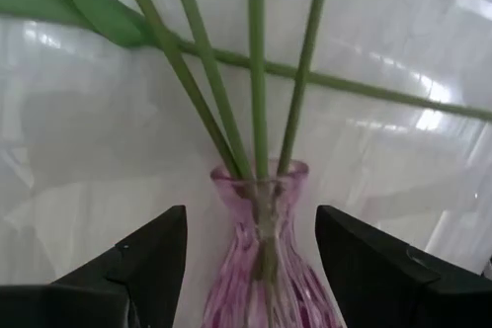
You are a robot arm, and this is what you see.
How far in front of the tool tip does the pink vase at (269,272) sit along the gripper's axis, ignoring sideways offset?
0.020 meters
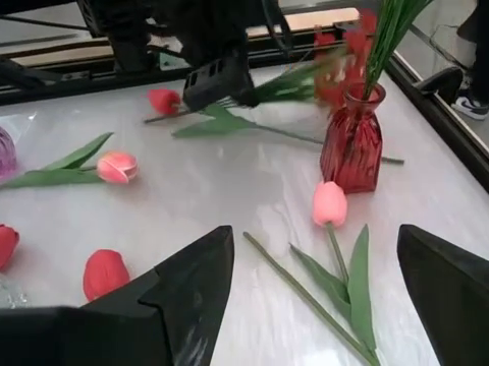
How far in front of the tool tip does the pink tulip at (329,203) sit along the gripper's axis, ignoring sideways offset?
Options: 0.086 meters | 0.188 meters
0.188 meters
